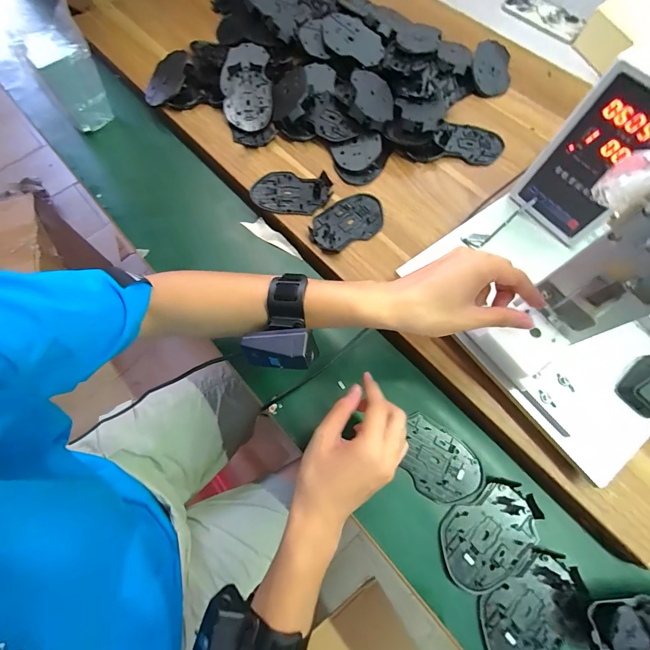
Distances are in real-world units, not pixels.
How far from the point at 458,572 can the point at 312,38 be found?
76.4 cm

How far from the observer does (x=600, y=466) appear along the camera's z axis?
14.05 inches

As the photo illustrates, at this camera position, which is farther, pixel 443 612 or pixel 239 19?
pixel 239 19

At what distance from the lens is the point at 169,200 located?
50.0 cm

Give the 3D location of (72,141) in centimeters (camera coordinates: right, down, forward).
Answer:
(-42.4, -30.7, 52.7)

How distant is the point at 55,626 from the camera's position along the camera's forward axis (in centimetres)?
24.6

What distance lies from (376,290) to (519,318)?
0.432 ft

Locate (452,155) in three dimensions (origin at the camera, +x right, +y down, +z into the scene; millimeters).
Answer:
(196, -266, 527)

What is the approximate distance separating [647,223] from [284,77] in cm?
52.5

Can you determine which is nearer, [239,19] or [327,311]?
[327,311]

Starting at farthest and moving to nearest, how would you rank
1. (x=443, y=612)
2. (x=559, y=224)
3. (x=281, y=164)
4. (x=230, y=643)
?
(x=281, y=164) > (x=559, y=224) > (x=443, y=612) > (x=230, y=643)

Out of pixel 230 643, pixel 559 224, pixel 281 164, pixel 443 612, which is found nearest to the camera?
pixel 230 643

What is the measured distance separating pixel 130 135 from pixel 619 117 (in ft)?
2.174

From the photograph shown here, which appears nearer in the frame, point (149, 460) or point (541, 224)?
point (541, 224)

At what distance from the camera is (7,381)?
23.2 centimetres

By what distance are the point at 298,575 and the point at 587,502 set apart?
30.6cm

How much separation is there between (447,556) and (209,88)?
2.379ft

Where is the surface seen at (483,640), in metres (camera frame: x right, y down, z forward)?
(0.152, 0.306, 0.344)

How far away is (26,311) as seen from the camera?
234 millimetres

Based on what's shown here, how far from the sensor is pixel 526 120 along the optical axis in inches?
22.74

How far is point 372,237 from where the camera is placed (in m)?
0.467

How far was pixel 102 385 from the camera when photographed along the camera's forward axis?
44.86 inches

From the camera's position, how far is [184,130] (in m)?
0.510
